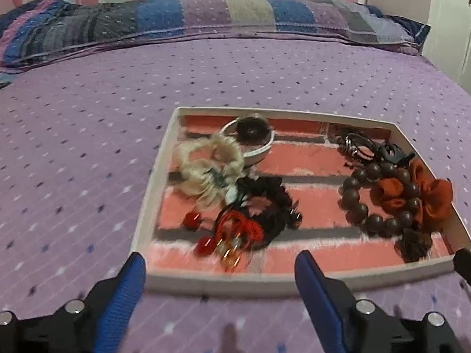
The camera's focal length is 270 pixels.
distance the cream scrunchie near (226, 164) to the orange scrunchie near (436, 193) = 234 millimeters.
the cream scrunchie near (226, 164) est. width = 63 millimeters.
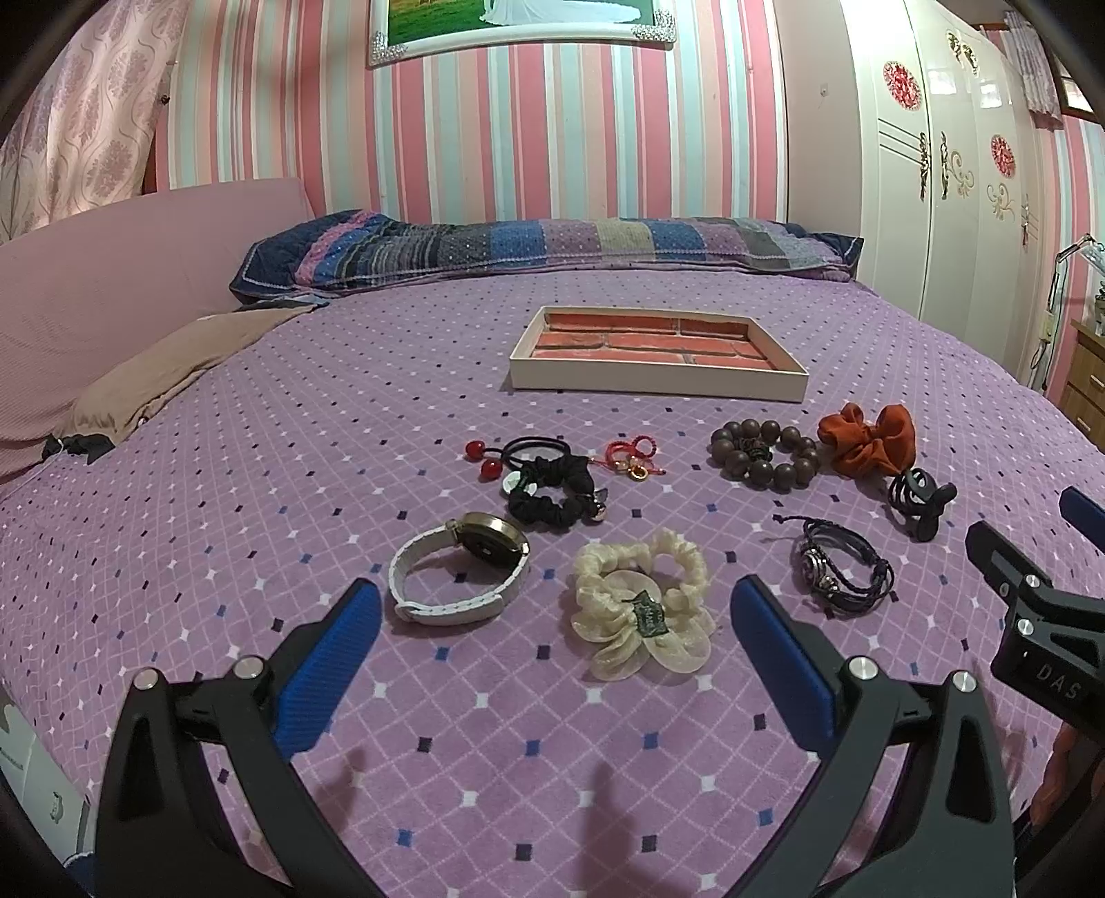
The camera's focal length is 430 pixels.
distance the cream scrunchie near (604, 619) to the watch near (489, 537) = 76 millimeters.
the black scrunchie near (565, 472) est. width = 57 millimeters.
